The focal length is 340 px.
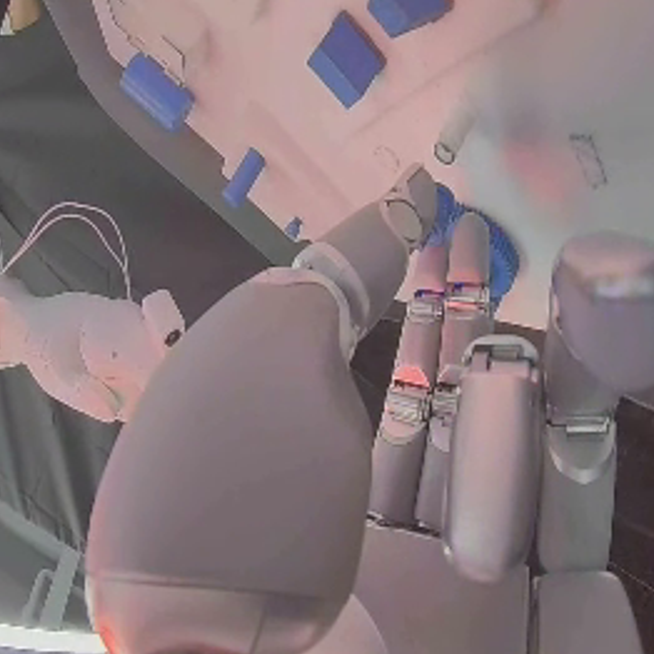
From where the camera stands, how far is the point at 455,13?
3.01 inches

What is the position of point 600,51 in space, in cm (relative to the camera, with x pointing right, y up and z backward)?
(7.0, 5.8, -5.9)

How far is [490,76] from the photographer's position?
9.2cm

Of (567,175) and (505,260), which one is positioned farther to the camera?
(505,260)

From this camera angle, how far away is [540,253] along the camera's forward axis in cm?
14.4

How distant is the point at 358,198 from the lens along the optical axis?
0.234 metres

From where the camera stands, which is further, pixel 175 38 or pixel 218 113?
pixel 218 113

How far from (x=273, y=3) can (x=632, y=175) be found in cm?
14.8

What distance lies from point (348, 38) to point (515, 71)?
0.056 metres

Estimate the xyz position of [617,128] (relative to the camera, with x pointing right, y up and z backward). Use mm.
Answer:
(85, 48, -71)

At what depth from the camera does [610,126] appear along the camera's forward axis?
7.3 centimetres

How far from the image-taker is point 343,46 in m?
0.102

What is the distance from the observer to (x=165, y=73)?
23.7 cm

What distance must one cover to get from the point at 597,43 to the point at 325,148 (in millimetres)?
166

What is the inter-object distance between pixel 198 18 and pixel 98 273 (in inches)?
58.42

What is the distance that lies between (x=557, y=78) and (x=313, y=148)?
164mm

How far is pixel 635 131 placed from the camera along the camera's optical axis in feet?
0.220

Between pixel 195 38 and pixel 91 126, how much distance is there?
1592mm

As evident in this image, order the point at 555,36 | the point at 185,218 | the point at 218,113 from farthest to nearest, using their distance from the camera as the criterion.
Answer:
the point at 185,218 → the point at 218,113 → the point at 555,36

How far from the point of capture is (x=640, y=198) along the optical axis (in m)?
0.081

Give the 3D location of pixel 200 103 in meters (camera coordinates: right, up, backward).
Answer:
(-0.117, 0.163, -0.277)

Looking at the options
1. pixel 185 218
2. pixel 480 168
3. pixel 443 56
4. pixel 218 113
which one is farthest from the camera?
pixel 185 218

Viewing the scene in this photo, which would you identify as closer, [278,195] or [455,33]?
[455,33]
